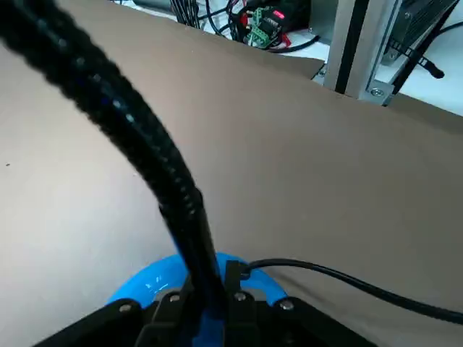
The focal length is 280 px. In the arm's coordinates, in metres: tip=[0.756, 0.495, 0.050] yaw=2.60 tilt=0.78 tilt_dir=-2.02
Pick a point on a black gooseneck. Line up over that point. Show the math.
Black gooseneck: at (155, 155)
Going straight down, the gripper lands at: (217, 272)
Offset right in the picture ≈ 0.004 m
Offset up in the picture ≈ -0.015 m (as if seen from straight overhead; perspective puts the point's pixel above the landing spot)
Picture right, in the arm's axes = (cos(yaw), sin(yaw)) = (cos(2.60), sin(2.60)) = (-0.857, 0.516)
Picture up, in the arm's axes = (-sin(yaw), cos(yaw)) = (-0.516, -0.857)
Move = offset right * picture right + offset up * picture up = 0.004 * (-0.857, 0.516) + (-0.015) * (-0.516, -0.857) = (0.004, 0.015) m
Goal = tip + move = (0.756, 0.495) + (0.004, 0.015) = (0.760, 0.510) m
Distance to move = sqrt(0.004^2 + 0.015^2) = 0.016 m
Already lined up (within 0.02 m)? 0.016 < 0.02, so yes
